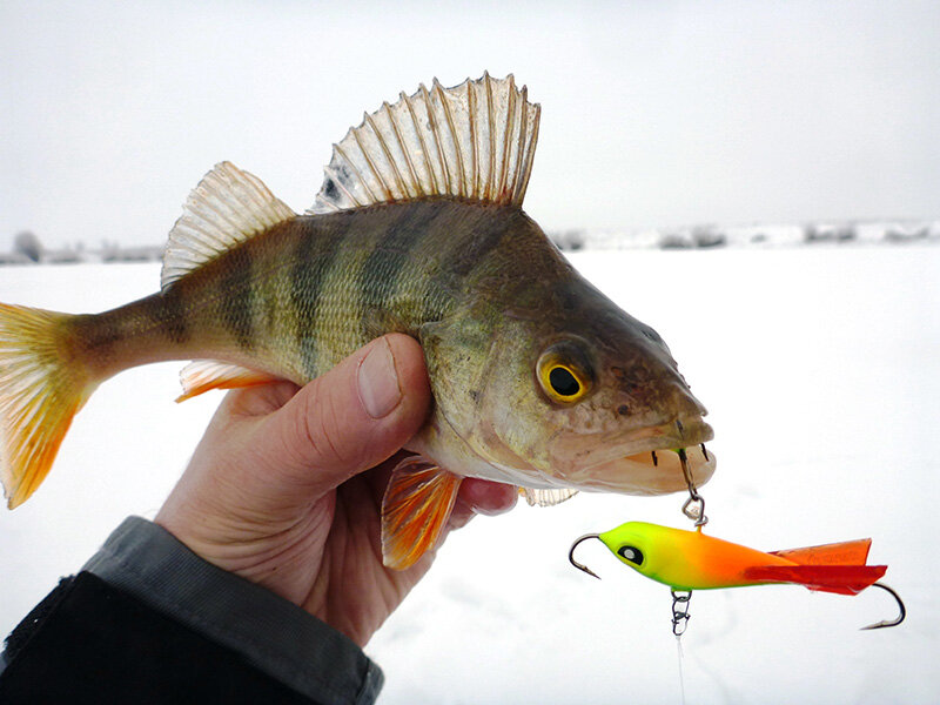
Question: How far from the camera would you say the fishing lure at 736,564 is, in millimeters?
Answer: The camera is 199mm from the fishing lure at 736,564.

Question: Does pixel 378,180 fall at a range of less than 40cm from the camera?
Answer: Yes

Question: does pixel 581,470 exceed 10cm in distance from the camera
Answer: Yes

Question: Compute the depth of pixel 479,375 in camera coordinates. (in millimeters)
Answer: 221mm or so.

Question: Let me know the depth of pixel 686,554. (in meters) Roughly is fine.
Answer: Somewhere near 0.20m.

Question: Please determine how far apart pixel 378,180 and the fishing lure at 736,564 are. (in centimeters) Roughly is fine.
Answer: Close to 15cm.

